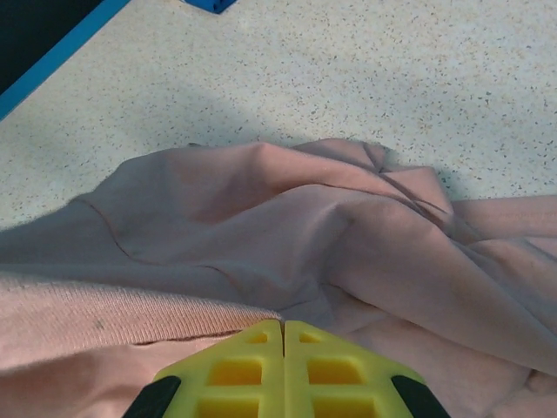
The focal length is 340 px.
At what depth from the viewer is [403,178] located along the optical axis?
10.11 inches

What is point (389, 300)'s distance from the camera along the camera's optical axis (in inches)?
8.80

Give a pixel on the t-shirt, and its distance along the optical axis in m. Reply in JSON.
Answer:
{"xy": [287, 226], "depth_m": 0.222}

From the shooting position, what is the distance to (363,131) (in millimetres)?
345

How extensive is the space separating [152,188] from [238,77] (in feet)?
0.786

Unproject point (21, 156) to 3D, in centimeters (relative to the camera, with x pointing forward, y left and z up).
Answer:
(48.4, 37.2, 8.1)

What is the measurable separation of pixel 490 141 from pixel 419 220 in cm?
14.3

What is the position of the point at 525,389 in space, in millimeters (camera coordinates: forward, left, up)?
(209, -152, -110)

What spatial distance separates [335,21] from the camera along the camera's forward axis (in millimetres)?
427

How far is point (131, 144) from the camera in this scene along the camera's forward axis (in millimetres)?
431

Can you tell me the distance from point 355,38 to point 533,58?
184 millimetres

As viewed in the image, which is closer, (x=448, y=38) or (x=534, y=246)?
(x=534, y=246)

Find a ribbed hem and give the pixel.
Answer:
[104,318]

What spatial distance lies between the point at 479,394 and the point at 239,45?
1.497 feet

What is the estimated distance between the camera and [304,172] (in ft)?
0.879

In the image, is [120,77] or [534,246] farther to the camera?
[120,77]

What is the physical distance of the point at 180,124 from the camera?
1.382ft

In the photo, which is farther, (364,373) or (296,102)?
(296,102)

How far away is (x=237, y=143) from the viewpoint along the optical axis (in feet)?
1.254
